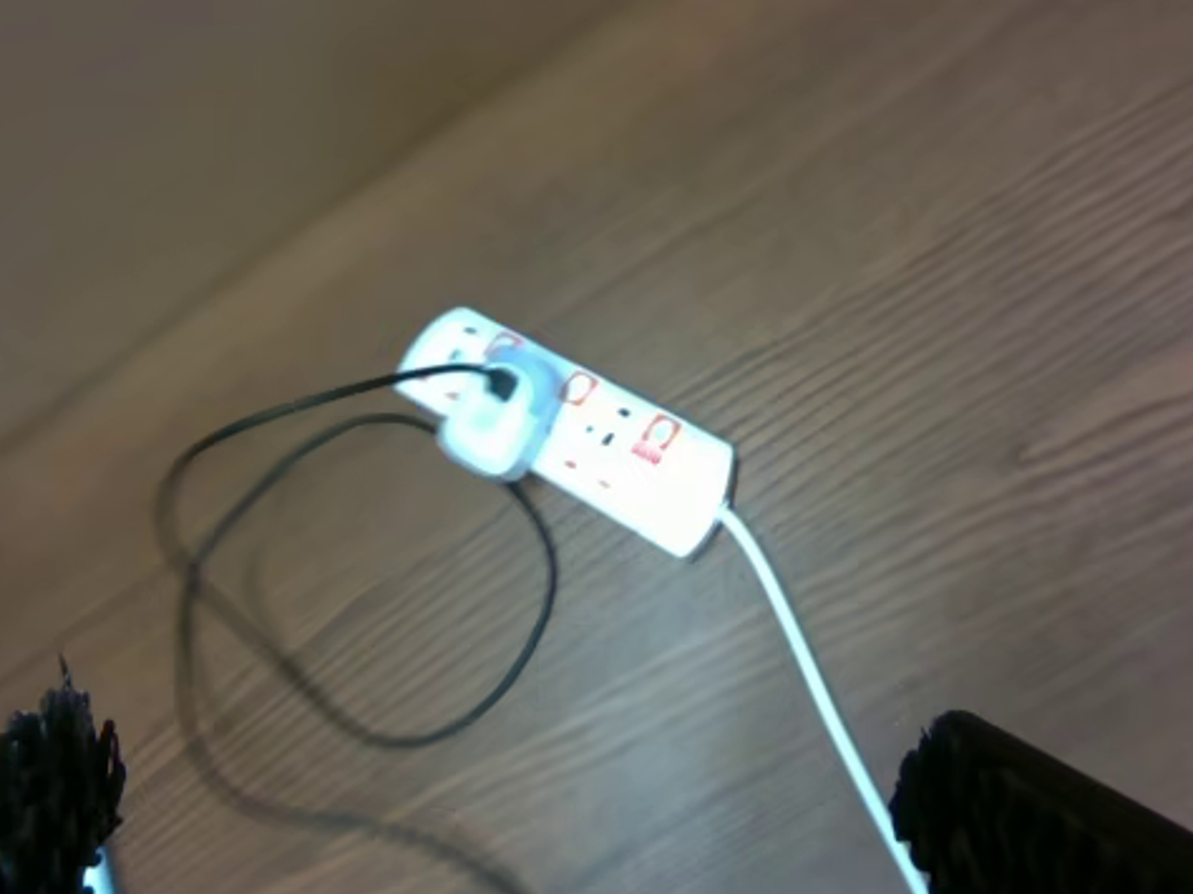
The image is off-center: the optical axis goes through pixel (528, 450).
Give the position of the socket strip in the camera frame (x right, y down, z forward), in metres.
(0.054, 0.002, 0.446)
Identify the white plug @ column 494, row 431 and give its position relative to the camera as x, y, z in metres, using the axes x right, y down, z forward.
(-0.018, -0.010, 0.439)
